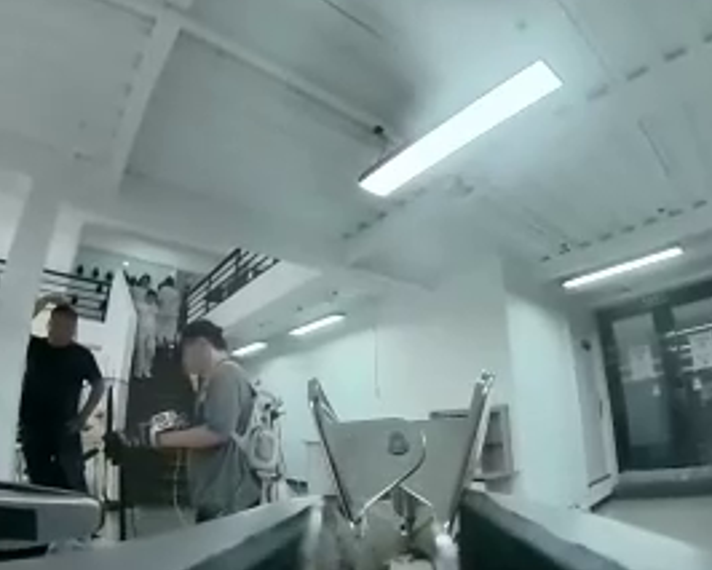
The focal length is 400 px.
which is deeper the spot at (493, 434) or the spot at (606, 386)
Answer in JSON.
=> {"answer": "spot at (606, 386)"}
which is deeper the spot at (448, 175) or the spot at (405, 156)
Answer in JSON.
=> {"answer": "spot at (448, 175)"}
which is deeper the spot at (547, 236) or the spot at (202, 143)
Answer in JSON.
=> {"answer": "spot at (547, 236)"}
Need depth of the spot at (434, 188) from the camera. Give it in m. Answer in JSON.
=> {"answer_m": 2.99}
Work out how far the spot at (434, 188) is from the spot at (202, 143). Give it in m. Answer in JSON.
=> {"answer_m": 1.69}
